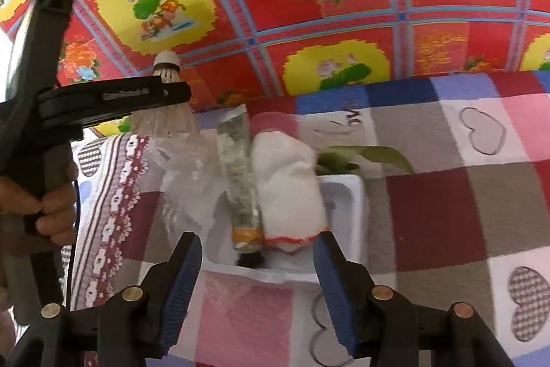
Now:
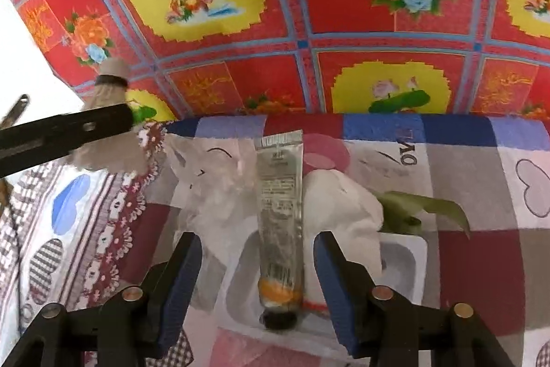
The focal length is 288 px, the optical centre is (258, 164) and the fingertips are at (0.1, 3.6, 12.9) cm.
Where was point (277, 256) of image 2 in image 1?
[240, 206]
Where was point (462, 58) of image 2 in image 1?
[390, 29]
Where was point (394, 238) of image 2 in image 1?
[332, 178]
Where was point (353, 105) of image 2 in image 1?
[305, 86]
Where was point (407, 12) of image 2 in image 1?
out of view
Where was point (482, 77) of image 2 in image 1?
[413, 42]
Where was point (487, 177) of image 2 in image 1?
[430, 127]
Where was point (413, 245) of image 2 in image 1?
[349, 182]
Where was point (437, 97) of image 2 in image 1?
[377, 67]
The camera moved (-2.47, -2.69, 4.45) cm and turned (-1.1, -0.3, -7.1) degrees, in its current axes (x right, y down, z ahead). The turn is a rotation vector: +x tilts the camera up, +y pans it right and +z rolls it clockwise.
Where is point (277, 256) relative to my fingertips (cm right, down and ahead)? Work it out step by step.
Same point in image 1: (240, 206)
Lens distortion: small
Corrected for the turn = (240, 206) rotated by (1.1, 0.3, 7.1) degrees = (237, 198)
Parallax in y = 198 - 256 = -58 px
Pixels from centre = 198 - 164 = 34 px
Depth = (focal length * move down - pixels from centre * move ahead) / parallax = (288 * (-2.69) - 34 * 4.45) / (-58) = (-774.72 - 151.3) / (-58) = -926.02 / (-58) = 16.0 cm
Right of the camera ≈ 1.1 cm
Down from the camera ≈ 5.3 cm
Offset = (right, down, depth) - fingertips = (1.1, 5.3, 16.0) - (0.1, 3.6, 12.9) = (1.0, 1.7, 3.1) cm
If I closed now, would that point be between the fingertips? no
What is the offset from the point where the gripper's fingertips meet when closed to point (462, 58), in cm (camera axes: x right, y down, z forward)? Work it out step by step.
Same point in image 1: (390, 29)
Lens distortion: too large to triangulate
Depth ≈ 16.7 cm
Right of the camera ≈ 15.6 cm
Down from the camera ≈ -8.0 cm
Offset = (right, down, depth) - fingertips = (15.6, -8.0, 16.7) - (0.1, 3.6, 12.9) = (15.5, -11.6, 3.8) cm
If I closed now, would that point be between the fingertips? no
